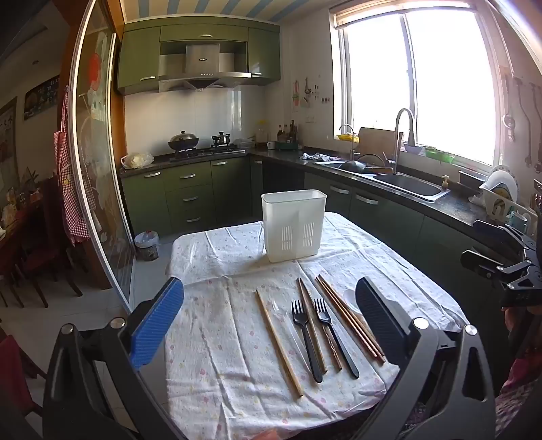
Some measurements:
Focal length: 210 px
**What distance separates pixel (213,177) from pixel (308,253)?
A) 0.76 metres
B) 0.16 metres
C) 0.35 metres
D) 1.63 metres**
D)

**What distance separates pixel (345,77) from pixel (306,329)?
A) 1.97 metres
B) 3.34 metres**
A)

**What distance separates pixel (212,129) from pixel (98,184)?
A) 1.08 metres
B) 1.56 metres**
B)

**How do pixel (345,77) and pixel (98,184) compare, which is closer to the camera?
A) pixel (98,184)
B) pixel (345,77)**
A)

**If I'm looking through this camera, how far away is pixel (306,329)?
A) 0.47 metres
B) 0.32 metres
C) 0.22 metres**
B)

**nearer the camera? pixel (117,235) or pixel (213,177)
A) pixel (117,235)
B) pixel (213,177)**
A)

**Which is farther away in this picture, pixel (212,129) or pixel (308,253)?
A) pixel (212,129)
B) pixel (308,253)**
A)

